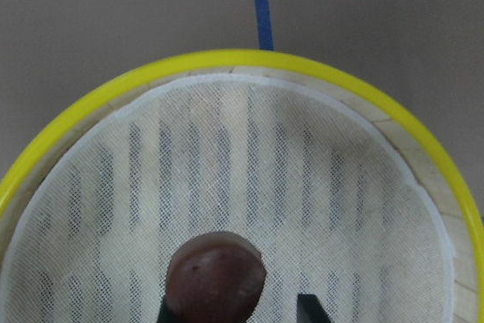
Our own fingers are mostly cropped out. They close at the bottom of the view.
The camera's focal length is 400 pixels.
Which way and how far, horizontally and vertically, to line the fingers up with the dark reddish-brown bun at (216, 281)?
left by 10 mm, then up by 24 mm
